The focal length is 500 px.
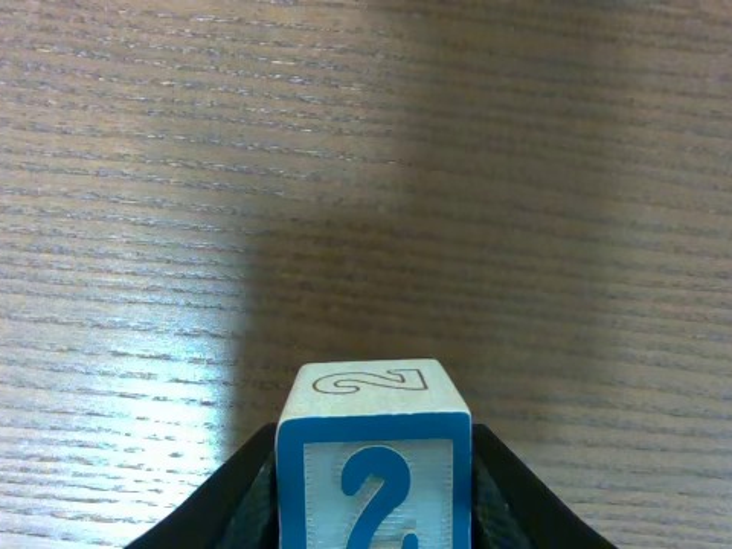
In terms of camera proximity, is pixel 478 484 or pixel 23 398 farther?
pixel 23 398

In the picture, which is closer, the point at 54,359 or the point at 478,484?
the point at 478,484

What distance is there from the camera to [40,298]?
0.331ft

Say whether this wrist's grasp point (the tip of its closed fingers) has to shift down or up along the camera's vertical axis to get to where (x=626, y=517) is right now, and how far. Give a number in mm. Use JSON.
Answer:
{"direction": "down", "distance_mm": 21}

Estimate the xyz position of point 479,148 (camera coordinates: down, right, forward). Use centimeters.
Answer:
(-2.6, 2.3, 10.0)

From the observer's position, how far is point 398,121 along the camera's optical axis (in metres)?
0.10

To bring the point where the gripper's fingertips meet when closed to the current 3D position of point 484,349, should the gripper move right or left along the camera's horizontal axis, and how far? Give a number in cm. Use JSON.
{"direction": "right", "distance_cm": 2.5}

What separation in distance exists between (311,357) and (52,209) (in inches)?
2.36

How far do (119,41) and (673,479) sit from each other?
0.15m

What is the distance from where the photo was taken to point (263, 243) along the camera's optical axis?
10.1 centimetres

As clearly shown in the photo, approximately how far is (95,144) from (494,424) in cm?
10.0

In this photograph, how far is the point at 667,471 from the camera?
0.11 m

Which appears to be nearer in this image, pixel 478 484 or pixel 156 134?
pixel 478 484

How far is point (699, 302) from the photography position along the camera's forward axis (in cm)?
10.5

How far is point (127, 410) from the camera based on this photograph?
104 mm

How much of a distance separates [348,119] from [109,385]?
0.07 meters

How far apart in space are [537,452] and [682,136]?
0.240ft

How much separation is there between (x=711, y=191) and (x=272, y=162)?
9.2 centimetres

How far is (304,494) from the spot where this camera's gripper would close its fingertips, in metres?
0.02

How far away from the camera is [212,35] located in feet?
0.32

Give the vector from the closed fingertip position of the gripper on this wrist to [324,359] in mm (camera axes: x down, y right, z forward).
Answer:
(-16, -9, 8)

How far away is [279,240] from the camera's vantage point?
0.10m

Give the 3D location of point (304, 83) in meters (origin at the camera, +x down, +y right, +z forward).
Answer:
(-0.038, -0.012, 0.099)

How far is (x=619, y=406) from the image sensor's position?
0.349ft

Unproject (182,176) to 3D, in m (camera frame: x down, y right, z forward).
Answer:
(-0.020, -0.037, 0.099)
